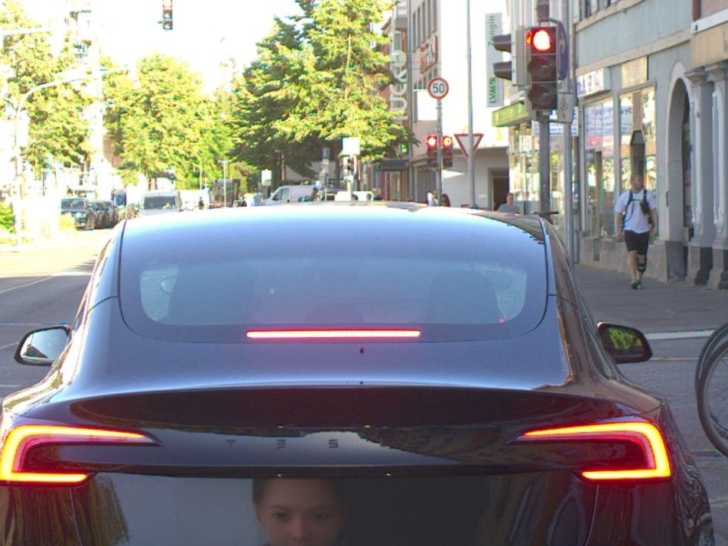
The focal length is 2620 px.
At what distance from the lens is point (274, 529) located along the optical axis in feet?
18.9

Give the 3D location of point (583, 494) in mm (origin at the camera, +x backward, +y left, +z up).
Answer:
(-5745, -479, -480)

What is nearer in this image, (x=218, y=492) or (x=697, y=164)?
(x=218, y=492)

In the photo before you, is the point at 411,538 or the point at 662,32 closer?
the point at 411,538

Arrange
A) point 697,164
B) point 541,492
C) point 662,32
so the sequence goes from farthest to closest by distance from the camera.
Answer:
1. point 662,32
2. point 697,164
3. point 541,492

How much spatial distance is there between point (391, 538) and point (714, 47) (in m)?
35.5

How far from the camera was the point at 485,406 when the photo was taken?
5.75 m

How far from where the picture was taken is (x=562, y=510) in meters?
5.74

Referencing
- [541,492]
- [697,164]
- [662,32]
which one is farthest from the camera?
[662,32]

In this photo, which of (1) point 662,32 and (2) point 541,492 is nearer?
(2) point 541,492

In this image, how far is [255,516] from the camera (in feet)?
18.9

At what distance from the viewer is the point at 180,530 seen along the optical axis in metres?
5.63

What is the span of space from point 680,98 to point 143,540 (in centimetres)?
3879

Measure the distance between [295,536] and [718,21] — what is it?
113 feet

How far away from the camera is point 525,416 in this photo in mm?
5744

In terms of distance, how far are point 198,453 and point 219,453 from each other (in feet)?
0.30

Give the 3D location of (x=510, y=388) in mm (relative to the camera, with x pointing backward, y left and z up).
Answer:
(-5840, -325, -254)

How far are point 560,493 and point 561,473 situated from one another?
132 millimetres

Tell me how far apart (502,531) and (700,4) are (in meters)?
36.6

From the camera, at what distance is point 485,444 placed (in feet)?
19.0

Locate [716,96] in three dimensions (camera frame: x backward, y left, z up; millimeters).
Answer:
(-39272, -5282, 2625)

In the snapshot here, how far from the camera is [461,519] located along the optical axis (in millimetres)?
5646

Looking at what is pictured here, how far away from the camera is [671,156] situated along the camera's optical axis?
45.5m
